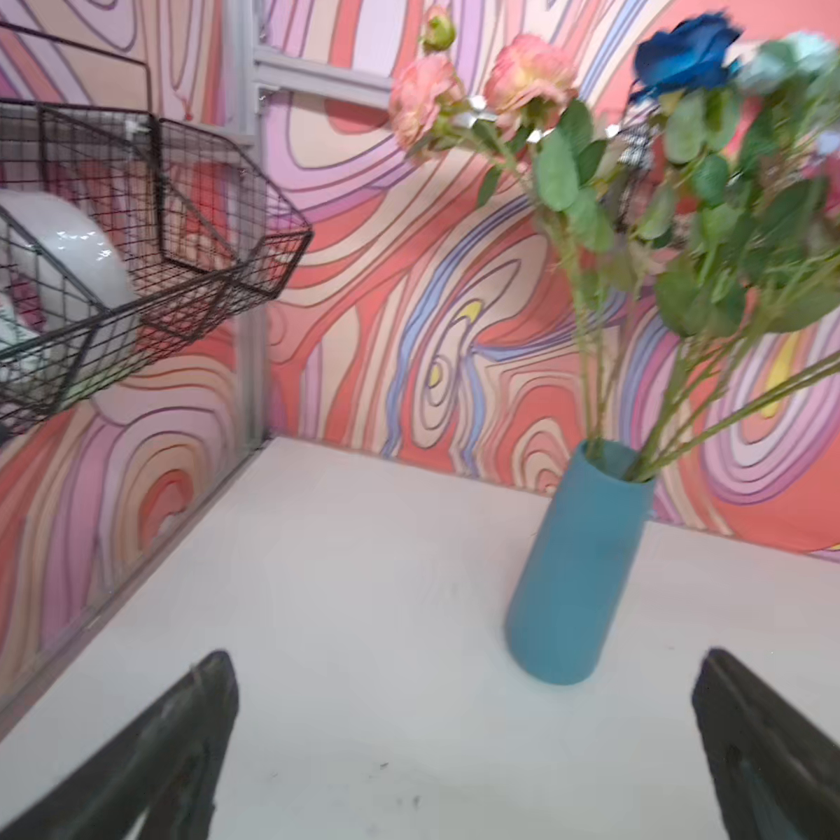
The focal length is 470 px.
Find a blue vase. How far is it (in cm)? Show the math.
Location: (582, 568)
Endpoints: (536, 678), (622, 443)
Size in pixels = √((622 - 536)² + (678 - 443)²) = 250 px
Real size ≈ 22.3 cm
Depth = focal length × real size / size in pixels = 470 × 22.3 / 250 = 41.9 cm
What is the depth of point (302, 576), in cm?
49.9
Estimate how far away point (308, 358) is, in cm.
71.2
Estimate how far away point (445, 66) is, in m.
0.361
